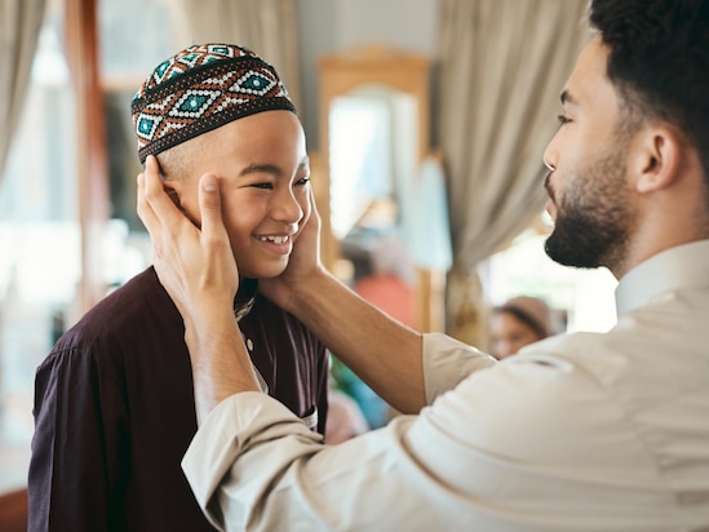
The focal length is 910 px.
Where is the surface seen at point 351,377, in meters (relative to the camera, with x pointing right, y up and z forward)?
(-0.01, -0.57, 4.68)

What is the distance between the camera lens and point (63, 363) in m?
1.32

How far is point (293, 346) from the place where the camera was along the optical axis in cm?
162

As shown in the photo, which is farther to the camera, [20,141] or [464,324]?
[464,324]

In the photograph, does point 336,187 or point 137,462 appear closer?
point 137,462

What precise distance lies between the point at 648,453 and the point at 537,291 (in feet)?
13.1

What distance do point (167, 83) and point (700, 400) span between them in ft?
2.89

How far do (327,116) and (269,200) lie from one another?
3493 millimetres

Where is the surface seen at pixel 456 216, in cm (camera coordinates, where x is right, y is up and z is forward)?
(57, 28, 504)

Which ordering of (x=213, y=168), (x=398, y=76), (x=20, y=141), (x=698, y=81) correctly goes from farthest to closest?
1. (x=398, y=76)
2. (x=20, y=141)
3. (x=213, y=168)
4. (x=698, y=81)

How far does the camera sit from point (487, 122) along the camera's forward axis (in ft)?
16.1

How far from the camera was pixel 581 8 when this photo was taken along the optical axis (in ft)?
15.5

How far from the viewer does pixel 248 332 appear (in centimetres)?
155

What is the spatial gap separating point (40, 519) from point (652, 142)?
1.02 meters

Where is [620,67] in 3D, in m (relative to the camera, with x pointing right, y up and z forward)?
(0.37, 0.28, 1.26)

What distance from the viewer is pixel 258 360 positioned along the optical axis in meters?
1.54

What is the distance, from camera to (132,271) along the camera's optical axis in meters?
4.50

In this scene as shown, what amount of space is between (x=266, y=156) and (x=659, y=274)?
0.61m

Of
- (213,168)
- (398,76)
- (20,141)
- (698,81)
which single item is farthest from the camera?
(398,76)

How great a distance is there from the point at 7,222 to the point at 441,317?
2336mm

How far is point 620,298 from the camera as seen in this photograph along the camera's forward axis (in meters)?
1.34

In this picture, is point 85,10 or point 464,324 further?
point 464,324

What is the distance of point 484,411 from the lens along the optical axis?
1132mm
